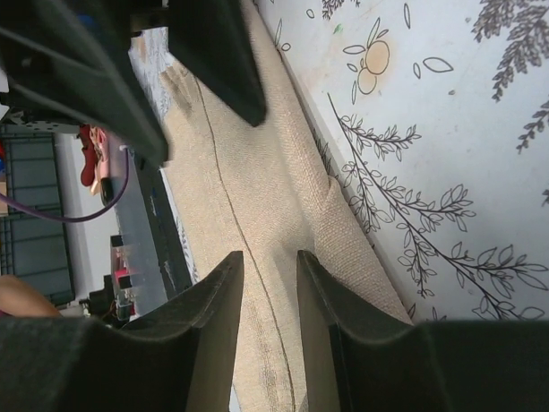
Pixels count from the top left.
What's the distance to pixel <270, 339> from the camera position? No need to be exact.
It's about 17 centimeters away.
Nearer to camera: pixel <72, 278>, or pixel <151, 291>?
Pixel <151, 291> is nearer.
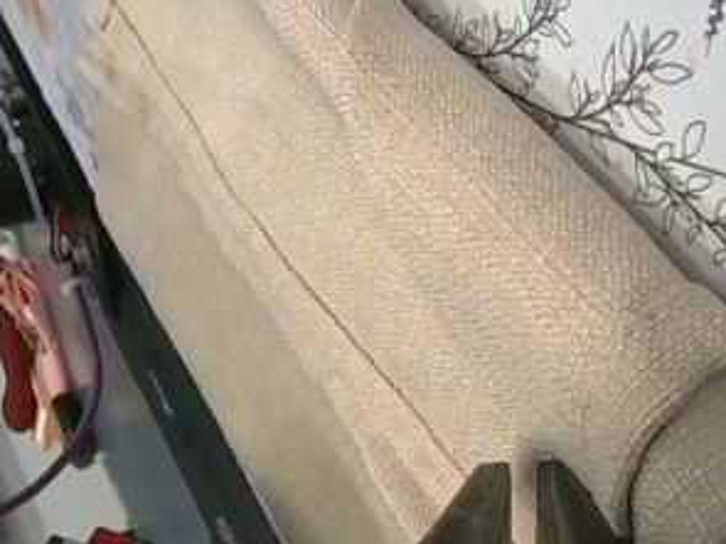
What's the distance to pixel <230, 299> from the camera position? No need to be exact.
It's about 29 centimeters away.
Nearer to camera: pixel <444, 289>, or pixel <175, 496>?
Pixel <444, 289> is nearer.
